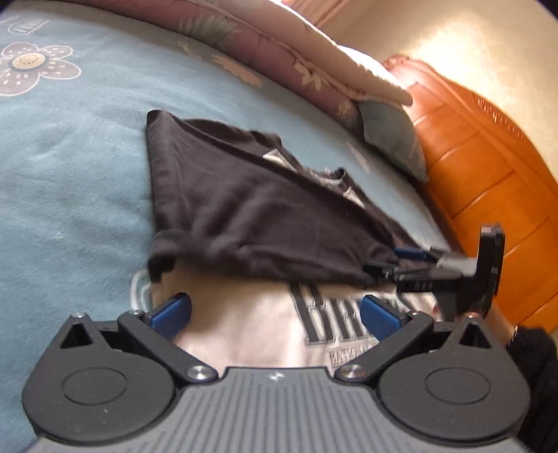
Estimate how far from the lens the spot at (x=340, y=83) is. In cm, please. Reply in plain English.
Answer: 79.9 cm from the camera.
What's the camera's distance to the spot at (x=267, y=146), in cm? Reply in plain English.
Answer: About 33.8 cm from the camera.
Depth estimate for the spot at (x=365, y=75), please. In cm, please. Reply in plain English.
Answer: 77.5 cm, roughly.
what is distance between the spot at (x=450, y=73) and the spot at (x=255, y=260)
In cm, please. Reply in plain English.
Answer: The distance is about 172.5 cm.
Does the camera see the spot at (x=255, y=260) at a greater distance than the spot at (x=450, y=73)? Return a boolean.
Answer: false
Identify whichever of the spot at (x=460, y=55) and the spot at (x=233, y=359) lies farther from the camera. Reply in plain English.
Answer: That would be the spot at (x=460, y=55).
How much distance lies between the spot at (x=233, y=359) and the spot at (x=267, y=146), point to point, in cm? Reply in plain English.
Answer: It comes to 27.8 cm.
